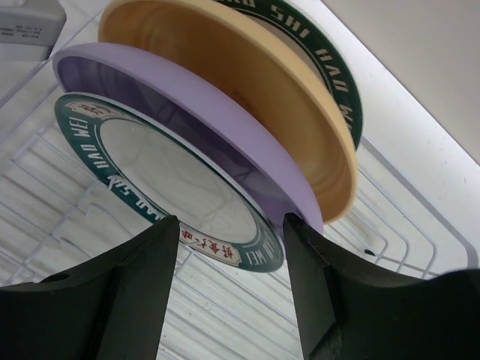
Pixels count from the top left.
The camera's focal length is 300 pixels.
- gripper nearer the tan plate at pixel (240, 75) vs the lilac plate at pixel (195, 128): lilac plate
